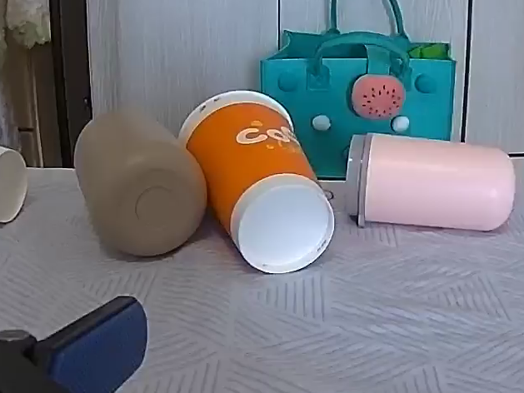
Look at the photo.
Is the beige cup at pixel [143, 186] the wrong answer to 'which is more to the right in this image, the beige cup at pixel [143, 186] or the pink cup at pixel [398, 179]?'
yes

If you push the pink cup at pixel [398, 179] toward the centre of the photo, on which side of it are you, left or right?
right

